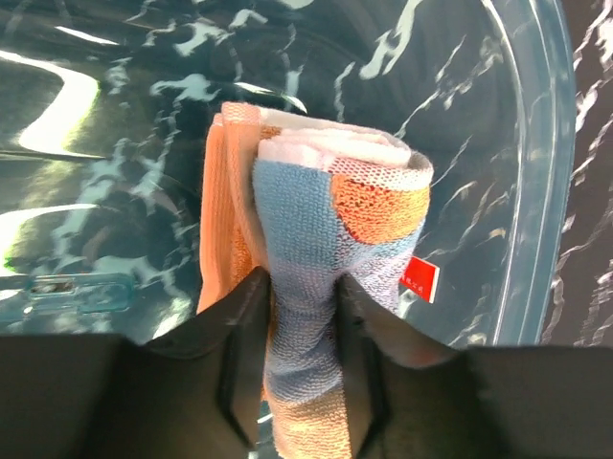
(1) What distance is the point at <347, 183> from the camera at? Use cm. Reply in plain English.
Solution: That's 11.3 cm.
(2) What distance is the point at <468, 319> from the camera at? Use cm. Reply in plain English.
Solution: That's 22.8 cm.
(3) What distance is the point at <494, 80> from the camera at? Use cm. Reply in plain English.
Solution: That's 18.9 cm.
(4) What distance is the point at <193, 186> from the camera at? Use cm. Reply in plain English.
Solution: That's 15.1 cm.
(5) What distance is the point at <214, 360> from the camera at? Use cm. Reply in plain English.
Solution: That's 6.5 cm.
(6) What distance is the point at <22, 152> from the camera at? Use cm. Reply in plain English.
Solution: That's 12.8 cm.
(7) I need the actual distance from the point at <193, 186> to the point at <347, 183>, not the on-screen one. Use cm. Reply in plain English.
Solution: It's about 6.9 cm.
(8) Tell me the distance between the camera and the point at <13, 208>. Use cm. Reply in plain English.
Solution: I'd say 13.1 cm.
